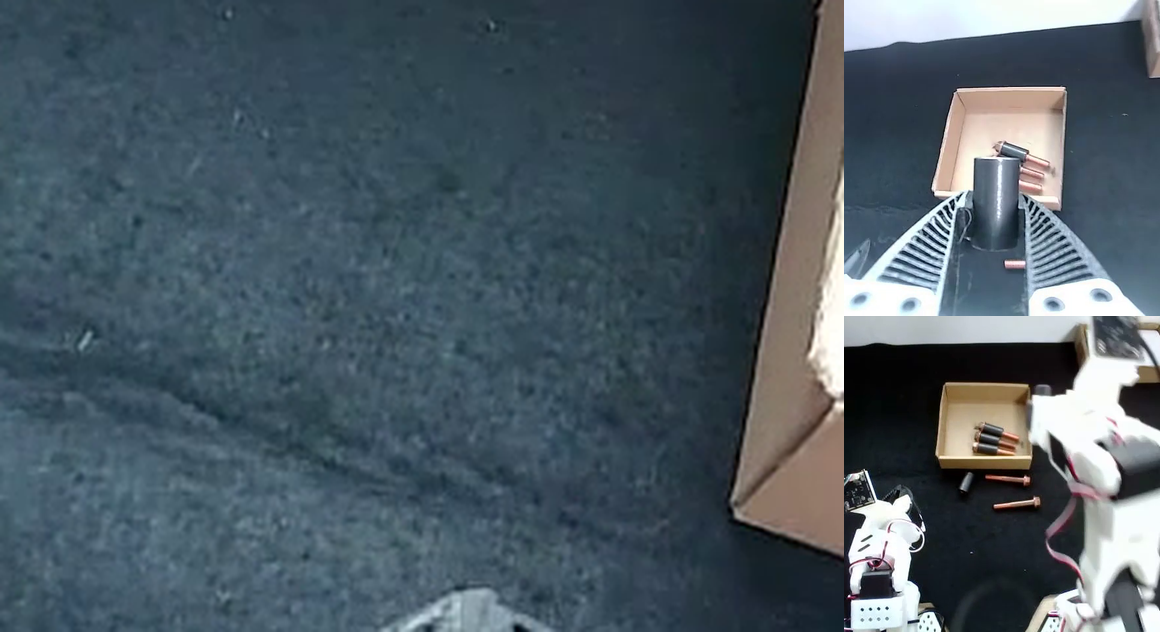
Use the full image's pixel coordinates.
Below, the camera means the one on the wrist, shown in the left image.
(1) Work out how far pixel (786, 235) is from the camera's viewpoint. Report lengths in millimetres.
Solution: 245 millimetres
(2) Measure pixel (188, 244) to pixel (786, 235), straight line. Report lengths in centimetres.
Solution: 10.5 centimetres
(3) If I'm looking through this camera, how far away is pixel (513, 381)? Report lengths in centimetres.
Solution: 22.2 centimetres
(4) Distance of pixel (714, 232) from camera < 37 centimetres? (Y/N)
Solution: Y
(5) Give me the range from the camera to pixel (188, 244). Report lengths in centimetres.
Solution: 22.2 centimetres
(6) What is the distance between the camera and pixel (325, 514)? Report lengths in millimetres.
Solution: 201 millimetres
